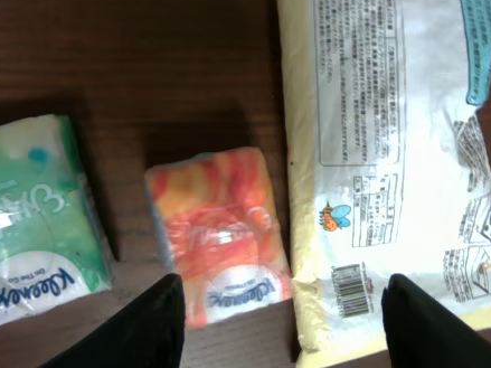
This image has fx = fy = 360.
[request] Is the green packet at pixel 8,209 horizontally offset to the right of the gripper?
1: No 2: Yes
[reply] 1: No
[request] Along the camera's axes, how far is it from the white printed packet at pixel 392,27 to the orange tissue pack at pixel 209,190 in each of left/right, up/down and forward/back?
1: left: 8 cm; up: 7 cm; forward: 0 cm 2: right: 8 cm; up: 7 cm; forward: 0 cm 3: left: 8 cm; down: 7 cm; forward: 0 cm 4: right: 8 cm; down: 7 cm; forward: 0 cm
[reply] 3: left: 8 cm; down: 7 cm; forward: 0 cm
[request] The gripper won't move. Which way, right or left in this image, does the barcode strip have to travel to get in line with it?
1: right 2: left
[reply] 2: left
